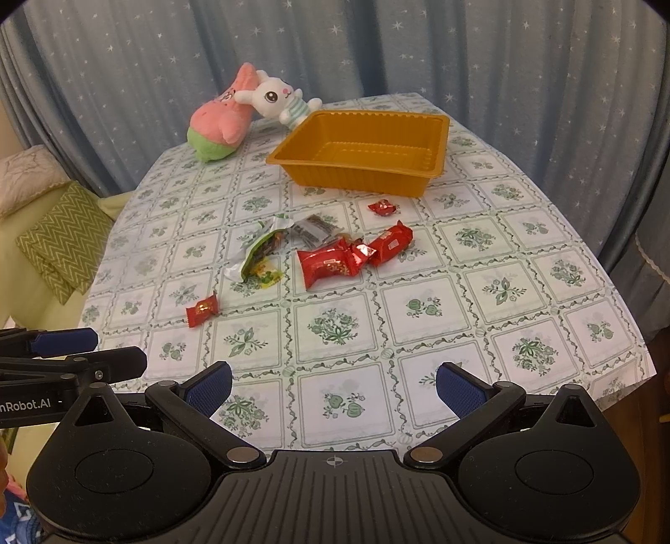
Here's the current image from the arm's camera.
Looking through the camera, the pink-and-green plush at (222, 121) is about fifty-seven centimetres away.
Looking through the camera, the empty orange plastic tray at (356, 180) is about forty-six centimetres away.
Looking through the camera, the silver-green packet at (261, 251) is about forty-one centimetres away.
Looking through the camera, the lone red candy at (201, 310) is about thirty-six centimetres away.
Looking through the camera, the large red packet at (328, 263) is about thirty-six centimetres away.
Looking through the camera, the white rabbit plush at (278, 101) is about sixty centimetres away.
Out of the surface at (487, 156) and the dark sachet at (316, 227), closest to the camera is the dark sachet at (316, 227).
